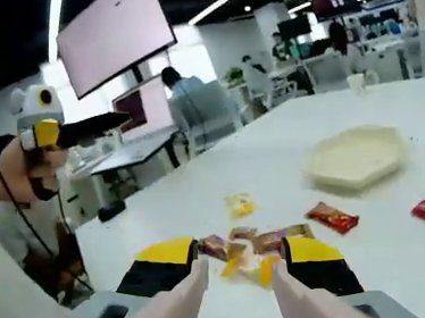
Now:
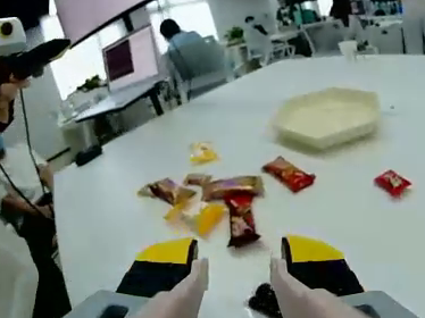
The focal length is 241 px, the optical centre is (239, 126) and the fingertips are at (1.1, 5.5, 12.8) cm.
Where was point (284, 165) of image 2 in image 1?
[328, 210]
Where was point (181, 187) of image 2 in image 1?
[229, 243]
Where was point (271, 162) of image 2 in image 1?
[313, 209]
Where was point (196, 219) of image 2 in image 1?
[256, 273]
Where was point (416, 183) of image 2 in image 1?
out of view
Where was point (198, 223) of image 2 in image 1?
[259, 276]
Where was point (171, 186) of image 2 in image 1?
[219, 243]
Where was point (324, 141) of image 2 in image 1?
[360, 182]
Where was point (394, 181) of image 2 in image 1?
out of view
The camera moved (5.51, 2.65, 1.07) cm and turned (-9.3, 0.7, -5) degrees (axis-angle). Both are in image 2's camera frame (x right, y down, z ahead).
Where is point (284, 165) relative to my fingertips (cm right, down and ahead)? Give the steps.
In image 1: (328, 210)
Lens distortion: too large to triangulate
Depth by eye ≈ 32.9 cm
Right of the camera ≈ 6.3 cm
Down from the camera ≈ 5.4 cm
From the fingertips = (right, down, depth) - fingertips = (6.3, 5.4, 32.9) - (1.1, 5.5, 12.8) = (5.2, -0.1, 20.1) cm
Between the fingers? no
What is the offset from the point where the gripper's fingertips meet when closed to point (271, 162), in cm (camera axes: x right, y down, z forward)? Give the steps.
In image 1: (313, 209)
Lens distortion: too large to triangulate
Depth by eye ≈ 35.2 cm
Right of the camera ≈ 4.6 cm
Down from the camera ≈ 5.4 cm
From the fingertips = (right, down, depth) - fingertips = (4.6, 5.4, 35.2) - (1.1, 5.5, 12.8) = (3.5, -0.1, 22.4) cm
Between the fingers? no
